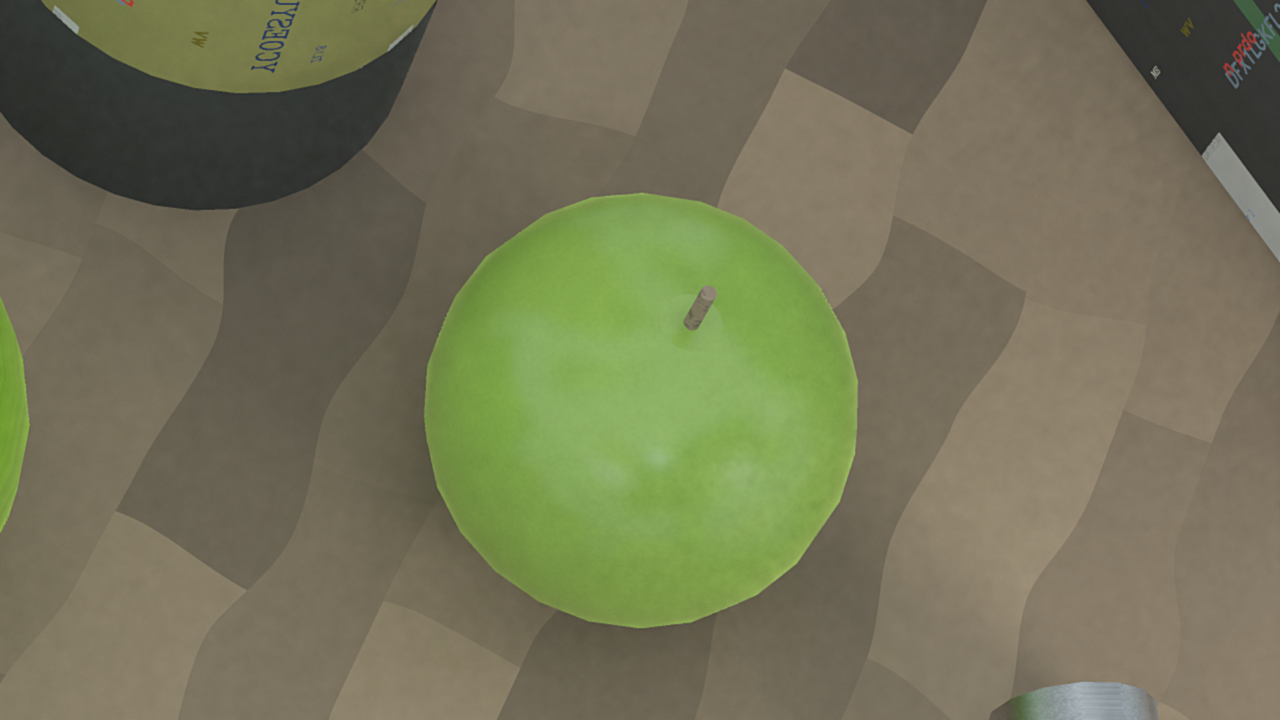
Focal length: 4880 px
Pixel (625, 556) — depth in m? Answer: 0.731 meters
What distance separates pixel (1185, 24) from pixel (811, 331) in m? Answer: 0.120 meters
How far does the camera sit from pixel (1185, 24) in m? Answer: 0.826 meters
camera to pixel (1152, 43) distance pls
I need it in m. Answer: 0.836 meters
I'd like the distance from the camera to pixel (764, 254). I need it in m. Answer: 0.744 meters
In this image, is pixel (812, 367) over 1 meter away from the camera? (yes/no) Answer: no
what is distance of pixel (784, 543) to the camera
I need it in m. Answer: 0.741 meters
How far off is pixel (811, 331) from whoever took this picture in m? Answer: 0.740 meters
